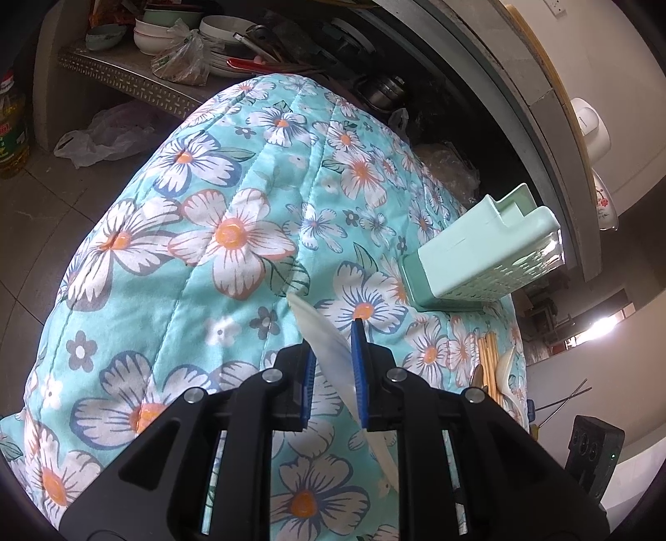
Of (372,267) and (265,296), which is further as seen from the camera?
(372,267)

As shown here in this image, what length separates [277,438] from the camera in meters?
0.100

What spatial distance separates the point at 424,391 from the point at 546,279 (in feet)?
15.981

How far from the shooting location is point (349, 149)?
0.259m

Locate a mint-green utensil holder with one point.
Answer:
[479, 258]

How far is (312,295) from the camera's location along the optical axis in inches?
6.00

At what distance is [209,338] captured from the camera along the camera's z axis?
10.8 centimetres

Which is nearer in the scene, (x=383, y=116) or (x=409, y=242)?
(x=409, y=242)

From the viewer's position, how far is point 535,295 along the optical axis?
338.3cm

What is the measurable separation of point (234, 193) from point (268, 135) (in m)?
0.082

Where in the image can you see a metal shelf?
[125, 79]

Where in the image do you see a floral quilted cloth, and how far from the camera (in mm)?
[208,233], 126 mm

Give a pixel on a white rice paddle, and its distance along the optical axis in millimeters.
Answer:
(329, 341), 129 millimeters

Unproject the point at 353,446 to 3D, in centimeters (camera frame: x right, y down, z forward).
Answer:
(1.1, 10.7, 12.2)

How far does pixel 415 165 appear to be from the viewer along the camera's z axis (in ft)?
1.229

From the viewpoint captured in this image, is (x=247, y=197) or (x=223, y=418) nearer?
(x=223, y=418)

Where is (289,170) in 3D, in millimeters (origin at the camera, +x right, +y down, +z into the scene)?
(-35, -73, 186)

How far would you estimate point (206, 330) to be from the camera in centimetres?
10.9

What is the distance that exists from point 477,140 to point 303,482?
41.27 inches

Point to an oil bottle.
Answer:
(11,125)

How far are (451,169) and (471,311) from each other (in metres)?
0.342

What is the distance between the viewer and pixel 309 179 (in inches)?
7.71
